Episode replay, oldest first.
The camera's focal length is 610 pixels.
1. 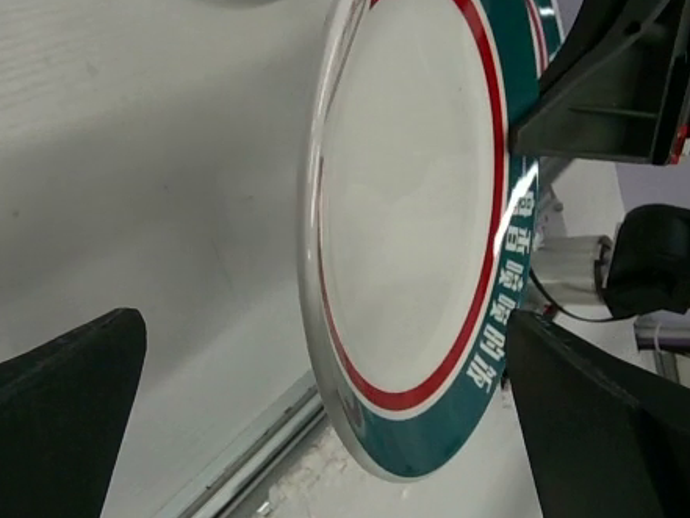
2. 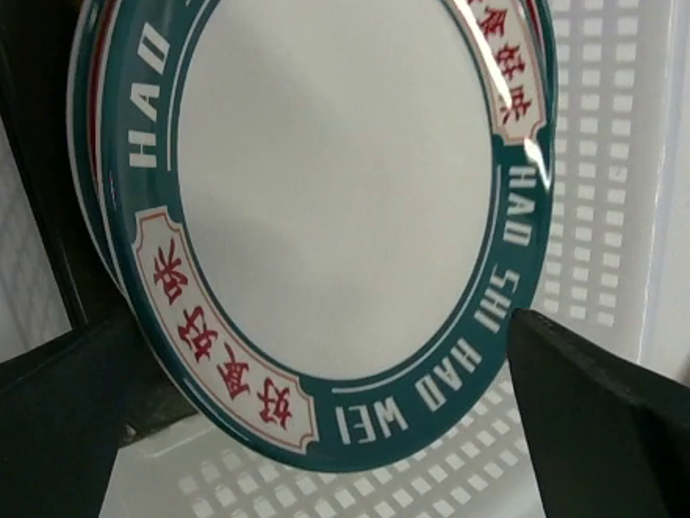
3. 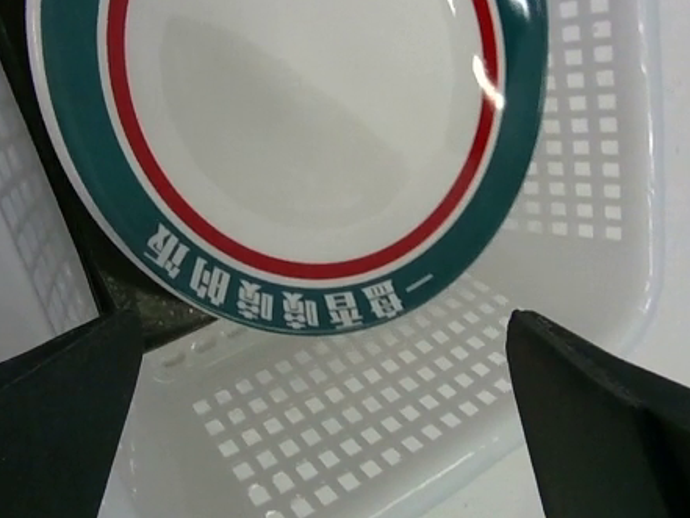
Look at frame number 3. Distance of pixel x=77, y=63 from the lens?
approximately 175 mm
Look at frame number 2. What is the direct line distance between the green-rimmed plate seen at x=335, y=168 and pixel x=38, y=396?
approximately 123 mm
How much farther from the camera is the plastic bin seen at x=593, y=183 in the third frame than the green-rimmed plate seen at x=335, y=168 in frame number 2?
75 mm
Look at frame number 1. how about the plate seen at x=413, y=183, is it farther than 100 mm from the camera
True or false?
true
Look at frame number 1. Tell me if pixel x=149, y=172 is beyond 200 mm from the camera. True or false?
true
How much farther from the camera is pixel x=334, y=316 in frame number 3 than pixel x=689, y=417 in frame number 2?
140 mm
